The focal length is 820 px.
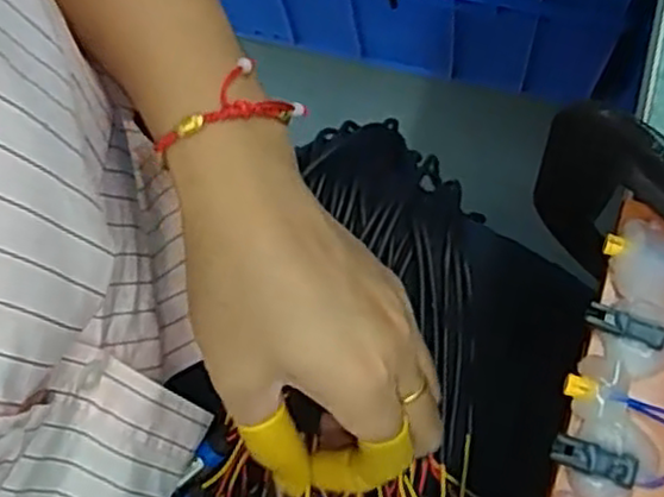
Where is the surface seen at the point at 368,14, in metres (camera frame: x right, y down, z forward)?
(0.043, -0.275, 0.960)

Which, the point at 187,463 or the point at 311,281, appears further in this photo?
the point at 187,463

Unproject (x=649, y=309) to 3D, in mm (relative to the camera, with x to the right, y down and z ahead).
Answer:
(104, 20, 262)

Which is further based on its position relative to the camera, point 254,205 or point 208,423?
point 208,423

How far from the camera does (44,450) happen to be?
0.33 metres

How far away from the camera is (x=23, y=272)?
9.05 inches

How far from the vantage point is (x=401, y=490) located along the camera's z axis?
40.9 centimetres

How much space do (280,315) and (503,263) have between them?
7.53 inches

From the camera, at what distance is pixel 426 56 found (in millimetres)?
1037

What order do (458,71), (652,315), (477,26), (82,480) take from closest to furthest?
(652,315)
(82,480)
(477,26)
(458,71)

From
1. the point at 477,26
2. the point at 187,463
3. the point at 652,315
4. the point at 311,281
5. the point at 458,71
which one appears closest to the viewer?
the point at 652,315

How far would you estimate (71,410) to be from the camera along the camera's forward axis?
0.34m

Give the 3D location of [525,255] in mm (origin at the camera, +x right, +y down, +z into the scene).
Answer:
(110, 4, 458)

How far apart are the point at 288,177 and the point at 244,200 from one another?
2.1cm

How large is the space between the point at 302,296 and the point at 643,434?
127 millimetres

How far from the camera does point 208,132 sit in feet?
1.01

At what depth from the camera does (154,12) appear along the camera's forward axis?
1.046 feet

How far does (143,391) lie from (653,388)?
209mm

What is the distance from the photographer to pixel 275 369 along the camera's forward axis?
0.31 meters

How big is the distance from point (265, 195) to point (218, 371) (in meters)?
0.07

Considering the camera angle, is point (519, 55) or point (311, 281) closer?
point (311, 281)

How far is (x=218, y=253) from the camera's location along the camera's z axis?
1.002 feet
